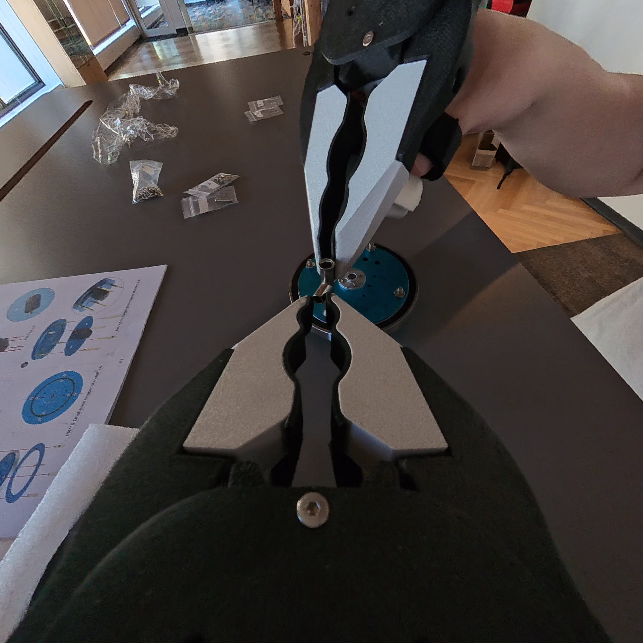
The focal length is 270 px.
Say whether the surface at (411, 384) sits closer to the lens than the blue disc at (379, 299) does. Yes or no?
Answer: Yes
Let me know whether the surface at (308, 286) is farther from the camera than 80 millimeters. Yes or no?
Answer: Yes
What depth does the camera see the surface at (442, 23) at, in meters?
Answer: 0.112 meters
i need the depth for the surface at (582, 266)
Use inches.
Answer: 67.0 inches
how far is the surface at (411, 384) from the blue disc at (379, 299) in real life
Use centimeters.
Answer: 11.2 centimeters
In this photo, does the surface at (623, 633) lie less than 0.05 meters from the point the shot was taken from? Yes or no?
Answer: No
